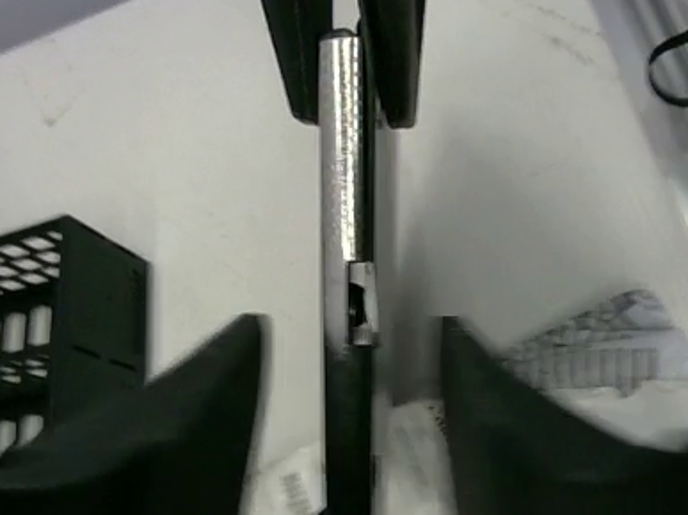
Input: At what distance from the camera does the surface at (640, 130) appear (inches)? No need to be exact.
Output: approximately 16 in
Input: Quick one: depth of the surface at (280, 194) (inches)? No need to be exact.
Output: approximately 19 in
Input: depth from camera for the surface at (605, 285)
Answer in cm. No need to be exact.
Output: approximately 39 cm
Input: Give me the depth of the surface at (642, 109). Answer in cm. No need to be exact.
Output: approximately 42 cm
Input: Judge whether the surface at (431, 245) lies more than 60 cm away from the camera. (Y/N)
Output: N
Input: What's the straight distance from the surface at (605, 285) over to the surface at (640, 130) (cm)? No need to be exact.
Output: approximately 10 cm
